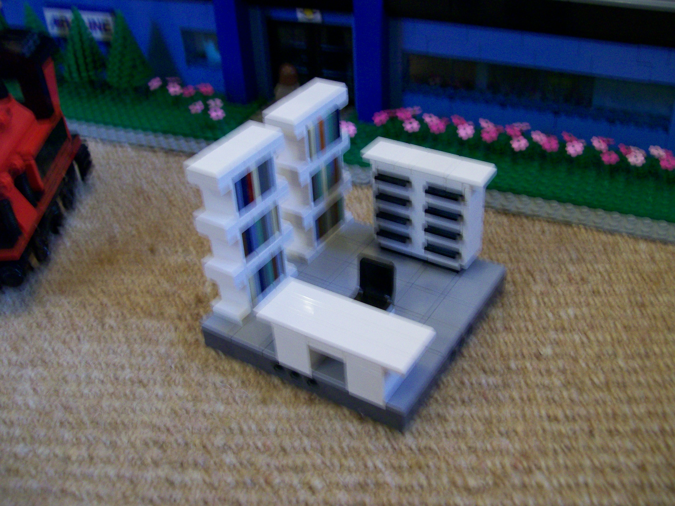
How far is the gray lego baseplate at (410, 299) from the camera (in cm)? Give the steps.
Edges: (204, 318), (417, 411)
Physical size ≈ 10.0 cm
Apparent size = √((417 - 204)² + (411 - 318)²) = 232 px
Focal length ≈ 700 px
Distance from the camera = focal length × physical size / apparent size = 700 × 10.0 / 232 = 30.2 cm
